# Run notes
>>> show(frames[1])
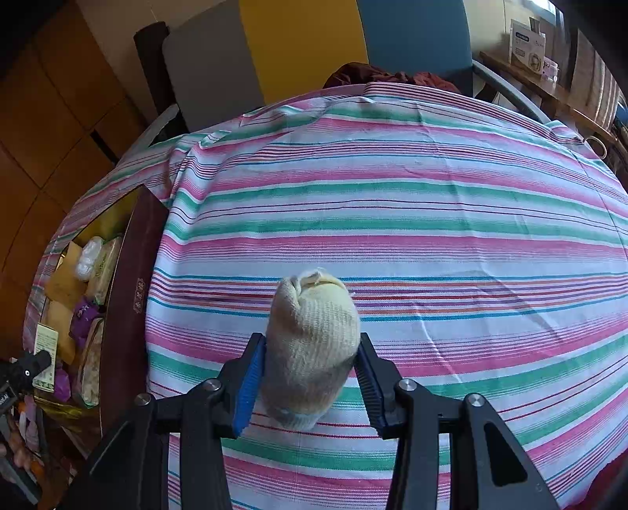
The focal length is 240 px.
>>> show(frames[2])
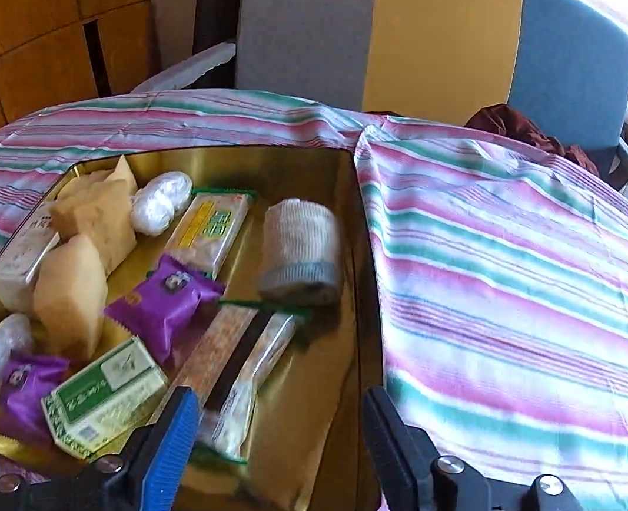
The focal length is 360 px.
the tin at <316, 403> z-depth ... 0.199 m
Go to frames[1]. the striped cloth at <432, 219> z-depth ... 0.187 m
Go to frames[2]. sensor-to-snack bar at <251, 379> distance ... 0.168 m
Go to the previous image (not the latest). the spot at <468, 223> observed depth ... 0.179 m
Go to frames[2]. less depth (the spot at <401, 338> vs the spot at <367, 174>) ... The spot at <401, 338>
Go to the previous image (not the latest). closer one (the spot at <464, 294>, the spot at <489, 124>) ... The spot at <464, 294>
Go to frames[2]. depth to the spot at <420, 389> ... 0.201 m
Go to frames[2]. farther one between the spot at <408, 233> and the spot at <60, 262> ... The spot at <408, 233>
